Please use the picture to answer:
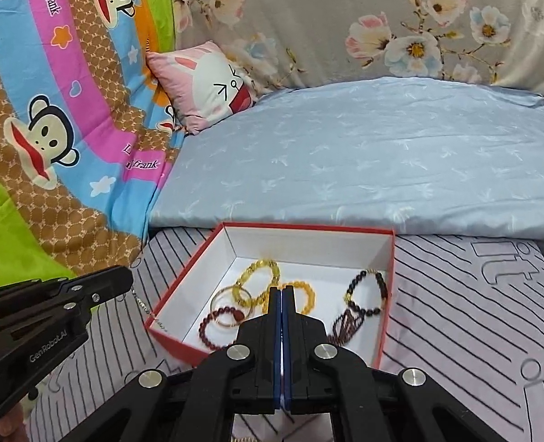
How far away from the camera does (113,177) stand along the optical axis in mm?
553

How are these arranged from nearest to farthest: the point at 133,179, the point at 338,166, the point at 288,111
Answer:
the point at 338,166
the point at 133,179
the point at 288,111

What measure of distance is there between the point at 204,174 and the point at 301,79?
687mm

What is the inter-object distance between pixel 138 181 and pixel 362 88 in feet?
2.641

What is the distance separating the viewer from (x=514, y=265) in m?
0.264

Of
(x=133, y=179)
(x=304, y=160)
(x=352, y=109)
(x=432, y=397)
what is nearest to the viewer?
(x=432, y=397)

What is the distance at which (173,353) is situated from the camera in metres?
0.279

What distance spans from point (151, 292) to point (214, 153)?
41.9cm

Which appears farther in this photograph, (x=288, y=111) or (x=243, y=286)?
(x=288, y=111)

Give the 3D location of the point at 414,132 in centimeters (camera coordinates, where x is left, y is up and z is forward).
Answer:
(-32.7, 20.7, 56.8)

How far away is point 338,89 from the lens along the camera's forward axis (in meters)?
0.944

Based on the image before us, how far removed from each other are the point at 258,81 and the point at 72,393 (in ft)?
3.895

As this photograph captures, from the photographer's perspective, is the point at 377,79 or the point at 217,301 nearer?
the point at 217,301

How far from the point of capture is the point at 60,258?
1.340 ft

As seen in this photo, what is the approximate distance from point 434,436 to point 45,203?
57.8 cm

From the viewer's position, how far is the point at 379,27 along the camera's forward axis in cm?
77.7

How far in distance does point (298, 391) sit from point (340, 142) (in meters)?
0.584

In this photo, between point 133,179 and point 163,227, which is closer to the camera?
point 163,227

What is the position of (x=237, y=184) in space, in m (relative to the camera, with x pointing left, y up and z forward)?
(0.065, 0.068, 0.525)

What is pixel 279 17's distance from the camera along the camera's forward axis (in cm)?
85.3

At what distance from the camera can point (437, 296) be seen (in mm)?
273

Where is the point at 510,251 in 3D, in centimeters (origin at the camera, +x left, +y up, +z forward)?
(-32.9, -4.0, 28.5)

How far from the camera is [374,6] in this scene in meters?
0.720
